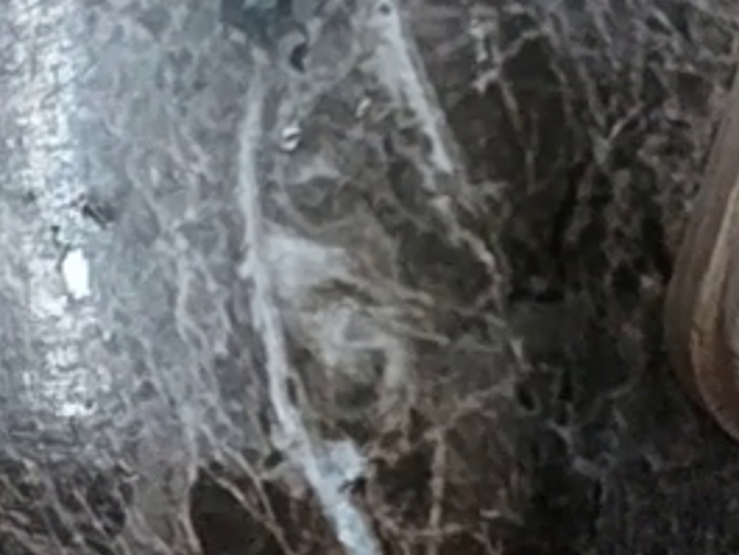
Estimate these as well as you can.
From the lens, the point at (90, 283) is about 0.094 m away.
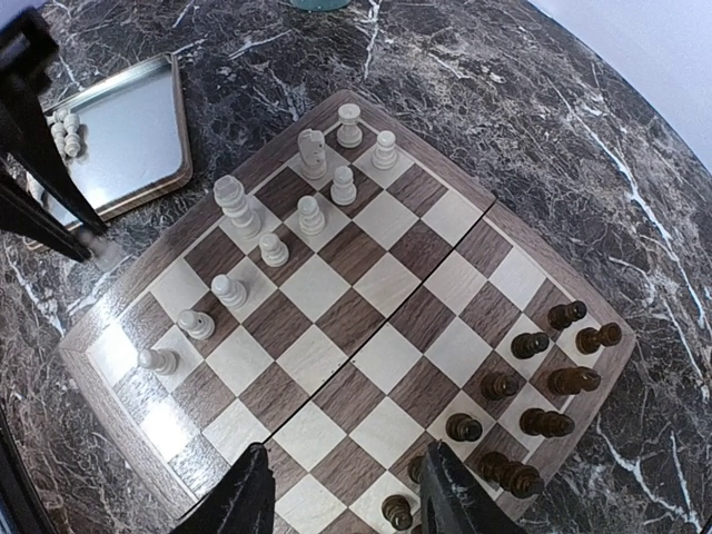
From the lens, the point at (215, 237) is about 0.233 m away.
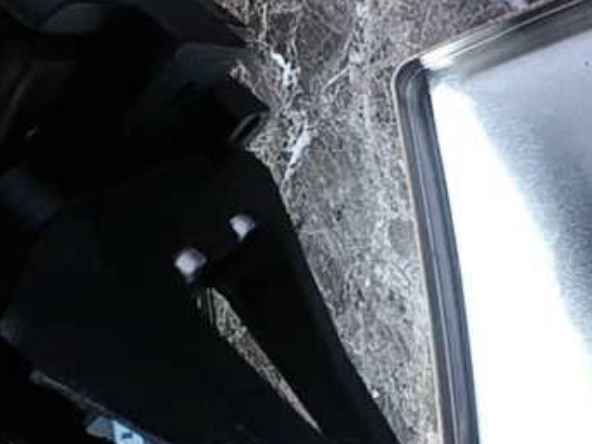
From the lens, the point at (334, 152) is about 0.273 m away.
